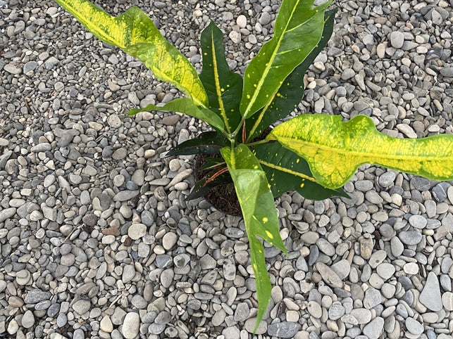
So how far away from us is the plant crown at column 261, row 106 in this picture (mm)? A rough figure will do.
Answer: 755
Please tell me the depth of the green leaf at column 372, row 148 as seen from the camera. Answer in mm. A rough figure will do.
Answer: 620
How far is the small stone at column 431, row 293 from me, looking through this camera (mm)? A rough figure will do.
Answer: 874
Can you tell how far the point at column 136, row 248 is from the camera (mm)? A rough figure will do.
Answer: 901
Along the viewing direction, how far away is the point at column 35, row 179 (mm)? A rough figure will do.
Answer: 953
need distance the plant crown at column 261, row 106 to the small stone at column 431, row 293
Answer in mm. A rough figure will do.
Answer: 316
Tell me the distance between the camera and the point at column 396, row 202. Answer in mm. A rough figure will do.
Answer: 933
Camera-to-point at column 446, row 239 range (mm)? A rough figure will do.
Answer: 915
